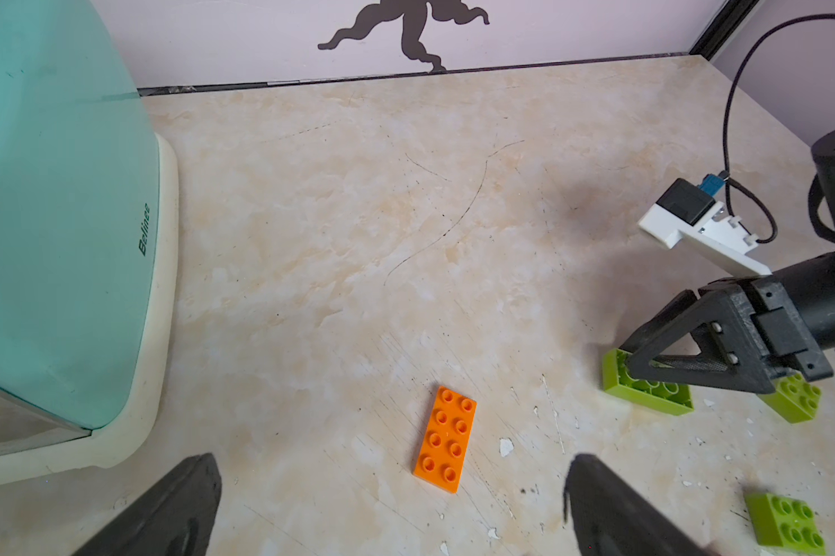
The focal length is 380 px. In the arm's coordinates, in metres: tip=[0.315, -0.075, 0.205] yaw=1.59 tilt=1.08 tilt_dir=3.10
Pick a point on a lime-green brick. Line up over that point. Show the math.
Lime-green brick: at (664, 396)
Going straight down, the gripper lands at: (352, 520)
Error right in the image ~ 0.257 m
Error up in the image ~ 0.082 m
Image right, in the arm's axes = (cos(yaw), sin(yaw)) = (cos(1.59), sin(1.59)) = (-0.019, 1.000)
Image up, in the arm's axes = (-sin(yaw), cos(yaw)) = (-1.000, -0.019)
Move = error right * image right + error up * image up = 0.257 * (-0.019, 1.000) + 0.082 * (-1.000, -0.019) = (-0.087, 0.255) m
Target = tip + move = (0.315, -0.075) + (-0.087, 0.255) = (0.228, 0.180) m
Distance to move = sqrt((-0.087)**2 + 0.255**2) = 0.269 m
Lined up to begin with (within 0.02 m)? 0.269 >= 0.02, so no
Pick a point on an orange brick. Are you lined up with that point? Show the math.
Orange brick: at (439, 466)
Going straight down, the gripper lands at: (352, 520)
Error right in the image ~ 0.061 m
Error up in the image ~ 0.030 m
Image right, in the arm's axes = (cos(yaw), sin(yaw)) = (cos(1.59), sin(1.59)) = (-0.019, 1.000)
Image up, in the arm's axes = (-sin(yaw), cos(yaw)) = (-1.000, -0.019)
Move = error right * image right + error up * image up = 0.061 * (-0.019, 1.000) + 0.030 * (-1.000, -0.019) = (-0.031, 0.060) m
Target = tip + move = (0.315, -0.075) + (-0.031, 0.060) = (0.284, -0.015) m
Distance to move = sqrt((-0.031)**2 + 0.060**2) = 0.068 m
Lined up (within 0.02 m)? 0.068 >= 0.02, so no
